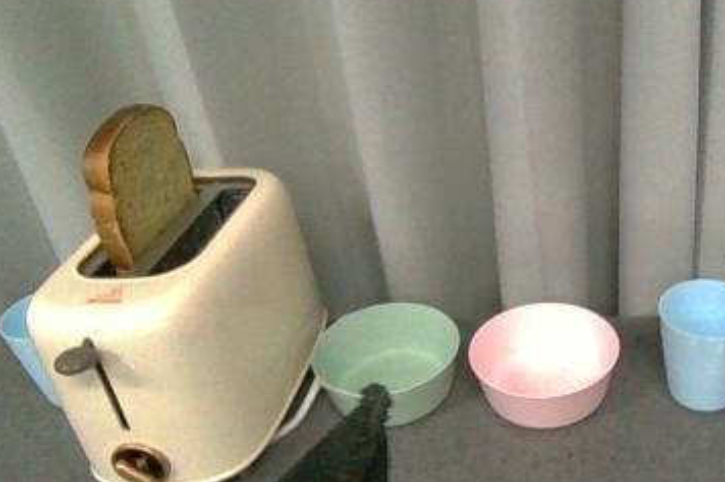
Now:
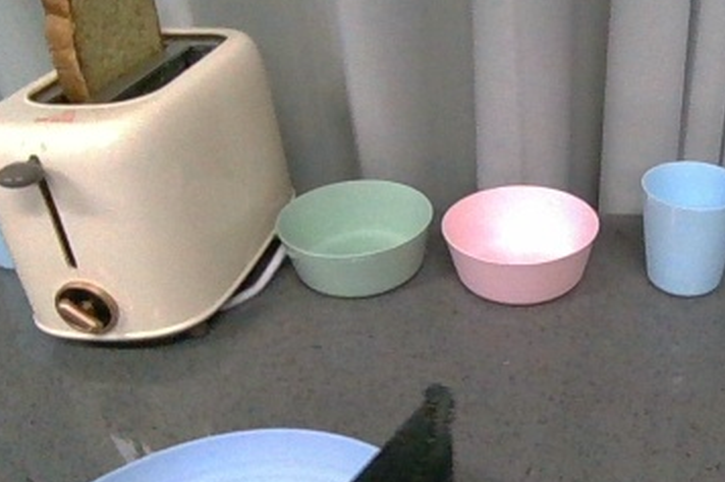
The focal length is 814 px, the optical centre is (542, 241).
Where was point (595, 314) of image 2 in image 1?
[620, 435]
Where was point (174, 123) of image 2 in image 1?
[212, 286]
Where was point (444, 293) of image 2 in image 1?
[474, 418]
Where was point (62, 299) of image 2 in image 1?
[117, 460]
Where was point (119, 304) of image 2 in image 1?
[170, 460]
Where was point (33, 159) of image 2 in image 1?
[87, 342]
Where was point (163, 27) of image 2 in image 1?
[195, 170]
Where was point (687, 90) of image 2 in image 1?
[699, 202]
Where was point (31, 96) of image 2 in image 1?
[79, 267]
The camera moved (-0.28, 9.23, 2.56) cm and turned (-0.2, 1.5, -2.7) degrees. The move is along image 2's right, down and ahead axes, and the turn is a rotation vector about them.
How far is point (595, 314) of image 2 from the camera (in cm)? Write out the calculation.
Same point in image 1: (620, 435)
Lens distortion: small
With the camera's turn undone = (620, 435) rotated by (0.2, -1.5, 2.7) degrees = (589, 435)
Shift in y = 435 - 314 = 121 px
Pixels from centre = 435 - 241 = 194 px
Depth = (focal length × move down - pixels from centre × move ahead) / shift = (814 × 9.23 - 194 × 2.56) / 121 = (7513.22 - 496.64) / 121 = 7016.58 / 121 = 58.0 cm
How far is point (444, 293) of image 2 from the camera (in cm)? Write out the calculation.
Same point in image 1: (474, 418)
Lens distortion: small
With the camera's turn undone = (474, 418) rotated by (0.2, -1.5, 2.7) degrees = (444, 412)
Shift in y = 412 - 293 = 119 px
Pixels from centre = 412 - 241 = 171 px
Depth = (focal length × move down - pixels from centre × move ahead) / shift = (814 × 9.23 - 171 × 2.56) / 119 = (7513.22 - 437.76) / 119 = 7075.46 / 119 = 59.5 cm
